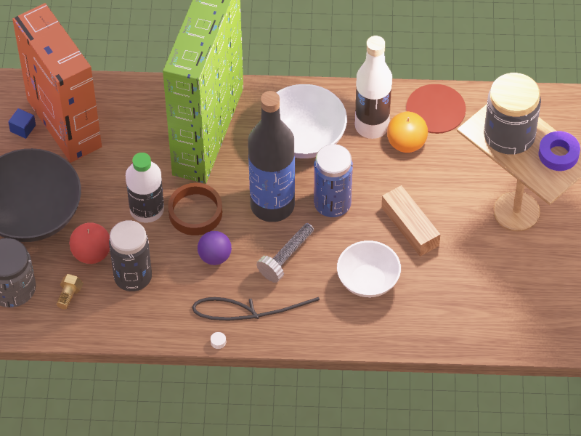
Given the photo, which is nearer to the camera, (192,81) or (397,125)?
(192,81)

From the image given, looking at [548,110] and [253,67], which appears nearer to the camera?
[548,110]

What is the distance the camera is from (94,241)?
354.2cm

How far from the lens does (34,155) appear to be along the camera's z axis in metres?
3.647

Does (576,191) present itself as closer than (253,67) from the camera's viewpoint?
Yes

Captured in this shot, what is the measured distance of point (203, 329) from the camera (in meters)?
3.519

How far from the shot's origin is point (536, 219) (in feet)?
11.890

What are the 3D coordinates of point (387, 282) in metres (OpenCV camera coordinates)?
(0.161, 0.106, 3.558)

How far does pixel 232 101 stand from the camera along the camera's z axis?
12.196ft

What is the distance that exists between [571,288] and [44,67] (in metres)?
0.943

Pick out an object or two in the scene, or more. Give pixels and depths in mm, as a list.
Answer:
- bottle (271, 163): 3488 mm

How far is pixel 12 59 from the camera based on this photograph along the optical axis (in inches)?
191.38

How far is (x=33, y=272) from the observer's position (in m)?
3.522

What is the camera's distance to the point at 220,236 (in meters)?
3.554

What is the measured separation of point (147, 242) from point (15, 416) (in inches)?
39.76

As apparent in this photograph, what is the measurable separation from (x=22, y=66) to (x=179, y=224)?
0.392 meters

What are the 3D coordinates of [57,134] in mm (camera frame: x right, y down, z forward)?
(-401, -143, 3691)

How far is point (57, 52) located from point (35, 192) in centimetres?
26.4
